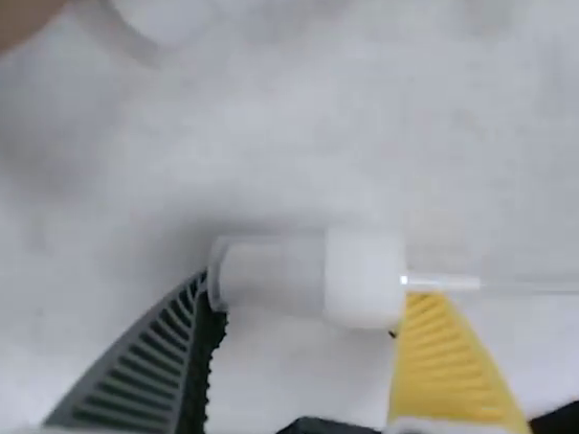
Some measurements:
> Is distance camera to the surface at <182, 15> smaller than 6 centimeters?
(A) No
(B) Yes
(A) No
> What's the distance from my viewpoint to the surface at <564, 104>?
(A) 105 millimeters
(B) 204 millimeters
(A) 105 millimeters
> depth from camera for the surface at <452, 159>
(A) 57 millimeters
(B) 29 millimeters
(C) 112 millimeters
(C) 112 millimeters
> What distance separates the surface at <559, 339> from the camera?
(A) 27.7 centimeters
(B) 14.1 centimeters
(B) 14.1 centimeters
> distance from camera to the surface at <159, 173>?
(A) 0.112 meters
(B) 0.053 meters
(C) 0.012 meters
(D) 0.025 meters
(A) 0.112 meters
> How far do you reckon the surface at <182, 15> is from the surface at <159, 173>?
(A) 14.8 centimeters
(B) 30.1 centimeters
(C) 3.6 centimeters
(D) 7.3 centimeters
(C) 3.6 centimeters
